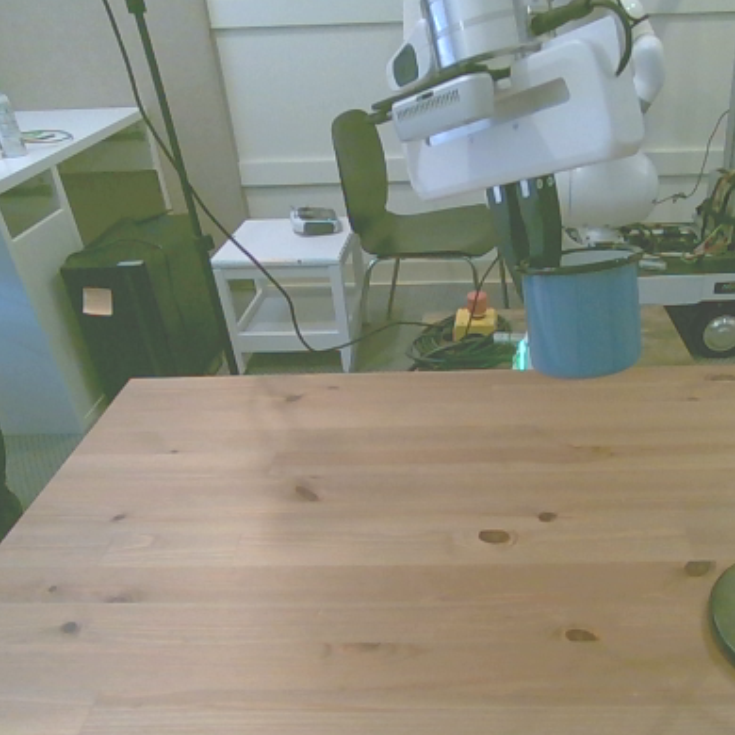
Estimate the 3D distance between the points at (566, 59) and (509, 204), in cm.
10.8
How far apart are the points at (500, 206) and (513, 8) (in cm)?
12.7
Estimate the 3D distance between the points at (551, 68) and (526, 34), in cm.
3.1
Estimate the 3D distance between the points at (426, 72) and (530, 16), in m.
0.09
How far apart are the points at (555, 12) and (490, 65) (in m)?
0.05
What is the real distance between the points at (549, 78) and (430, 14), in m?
0.09
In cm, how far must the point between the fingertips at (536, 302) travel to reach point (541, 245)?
4.4
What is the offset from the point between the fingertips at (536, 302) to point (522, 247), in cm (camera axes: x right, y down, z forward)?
-1.2, -3.6, -2.3
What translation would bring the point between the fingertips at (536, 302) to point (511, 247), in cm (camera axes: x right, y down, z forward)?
-2.0, -3.8, -1.5
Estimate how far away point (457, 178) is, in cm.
55.4
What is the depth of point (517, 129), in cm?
49.7
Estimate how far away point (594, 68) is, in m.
0.44
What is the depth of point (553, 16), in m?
0.46
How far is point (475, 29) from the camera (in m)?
0.47
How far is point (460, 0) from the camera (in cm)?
46.6
